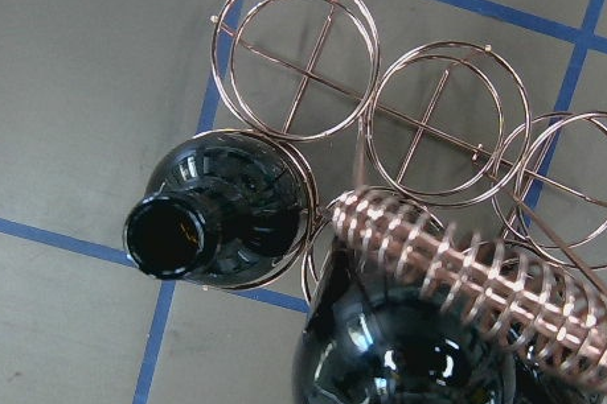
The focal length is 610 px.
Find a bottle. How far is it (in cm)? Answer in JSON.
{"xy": [208, 205], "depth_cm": 19.3}
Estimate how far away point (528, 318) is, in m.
0.14
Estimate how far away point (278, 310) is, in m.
0.45
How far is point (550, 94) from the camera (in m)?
0.43
